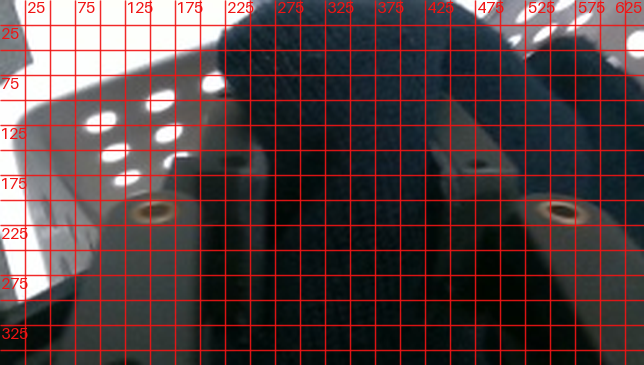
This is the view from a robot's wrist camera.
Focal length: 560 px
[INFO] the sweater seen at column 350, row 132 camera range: 3.5 in
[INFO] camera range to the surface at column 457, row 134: 3.7 in
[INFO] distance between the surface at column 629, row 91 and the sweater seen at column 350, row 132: 5.2 in
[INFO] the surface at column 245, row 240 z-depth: 3.2 in
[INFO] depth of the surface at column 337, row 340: 3.2 in
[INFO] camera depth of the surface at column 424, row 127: 3.6 in
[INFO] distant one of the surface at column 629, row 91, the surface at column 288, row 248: the surface at column 629, row 91
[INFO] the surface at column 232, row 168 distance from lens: 3.3 in
